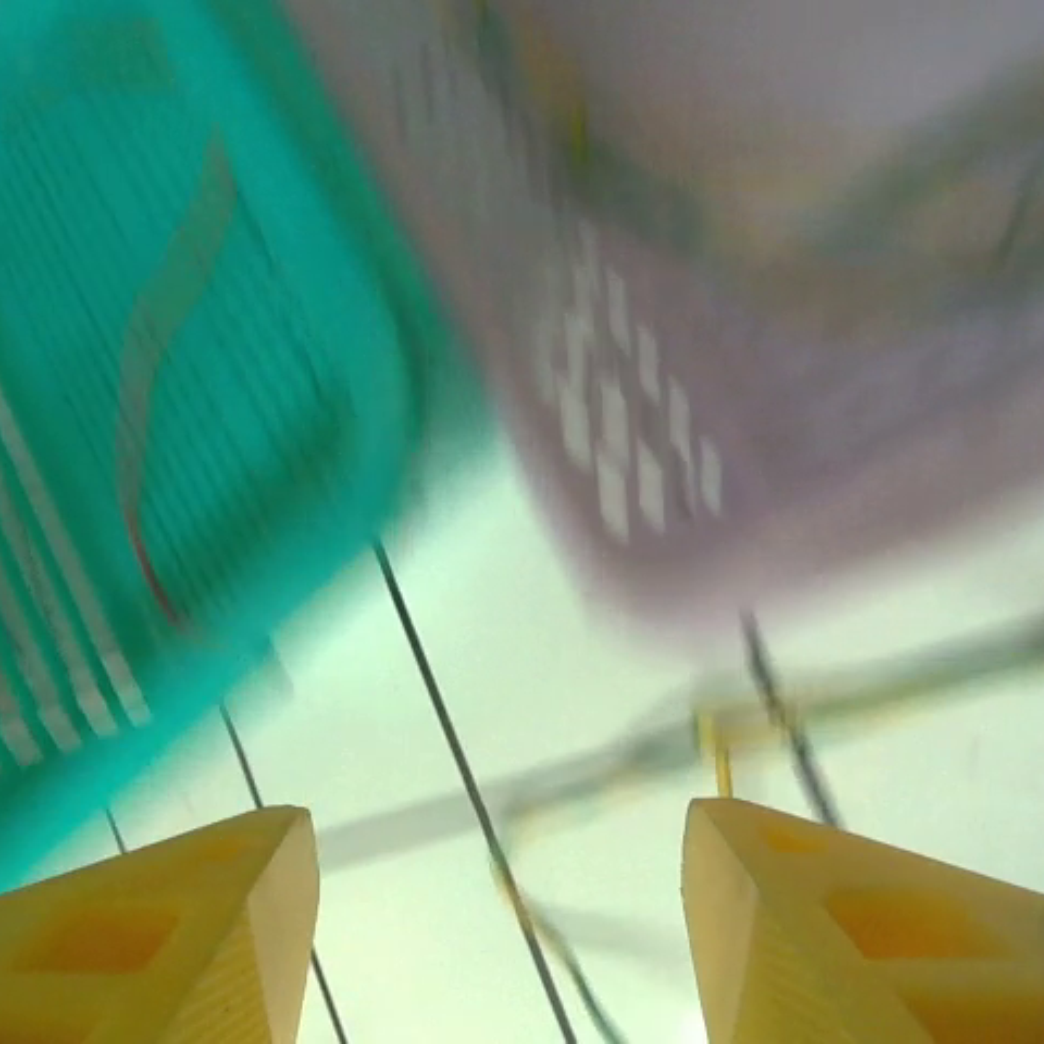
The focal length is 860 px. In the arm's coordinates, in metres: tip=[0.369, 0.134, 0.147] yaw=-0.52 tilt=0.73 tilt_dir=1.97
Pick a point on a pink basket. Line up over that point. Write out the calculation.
Pink basket: pixel (721, 457)
Where the gripper would land: (823, 650)
Offset right in the picture ≈ -0.023 m
Offset up in the picture ≈ 0.046 m
Picture right, in the arm's axes = (cos(yaw), sin(yaw)) = (cos(-0.52), sin(-0.52)) = (0.868, -0.497)
Picture up, in the arm's axes = (-sin(yaw), cos(yaw)) = (0.497, 0.868)
Move = offset right * picture right + offset up * picture up = -0.023 * (0.868, -0.497) + 0.046 * (0.497, 0.868) = (0.003, 0.051) m
Target = tip + move = (0.369, 0.134) + (0.003, 0.051) = (0.372, 0.185) m
Length of the move = sqrt(0.003^2 + 0.051^2) = 0.051 m
Already lined up (within 0.02 m)? 0.051 >= 0.02, so no
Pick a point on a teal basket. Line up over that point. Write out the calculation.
Teal basket: pixel (101, 262)
Where the gripper would land: (823, 650)
Offset right in the picture ≈ -0.272 m
Offset up in the picture ≈ 0.132 m
Picture right, in the arm's axes = (cos(yaw), sin(yaw)) = (cos(-0.52), sin(-0.52)) = (0.868, -0.497)
Picture up, in the arm's axes = (-sin(yaw), cos(yaw)) = (0.497, 0.868)
Move = offset right * picture right + offset up * picture up = -0.272 * (0.868, -0.497) + 0.132 * (0.497, 0.868) = (-0.170, 0.250) m
Target = tip + move = (0.369, 0.134) + (-0.170, 0.250) = (0.199, 0.384) m
Length of the move = sqrt((-0.170)^2 + 0.250^2) = 0.302 m
Already lined up (within 0.02 m)? 0.302 >= 0.02, so no
